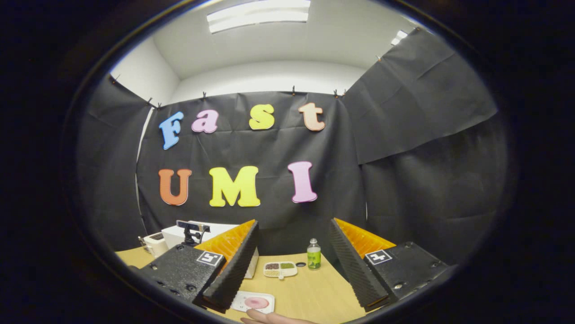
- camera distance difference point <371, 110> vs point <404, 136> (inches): 9.2
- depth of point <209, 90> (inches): 43.1
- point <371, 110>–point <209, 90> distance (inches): 57.8
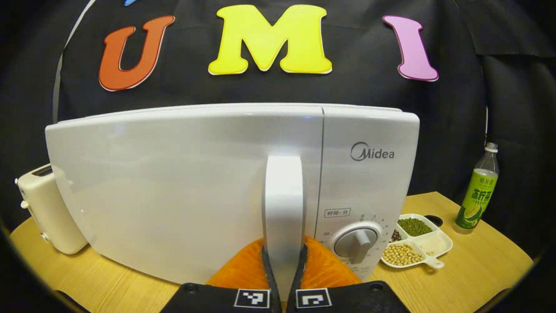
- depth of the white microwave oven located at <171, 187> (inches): 4.9
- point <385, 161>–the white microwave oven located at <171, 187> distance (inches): 5.8
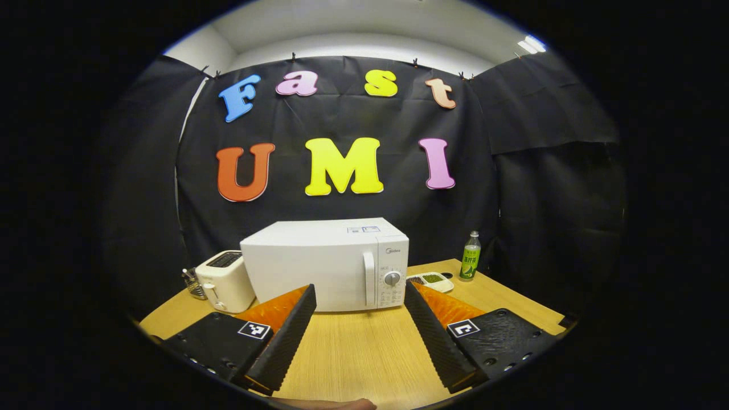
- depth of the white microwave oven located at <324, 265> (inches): 14.6
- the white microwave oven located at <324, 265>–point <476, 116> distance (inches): 47.1
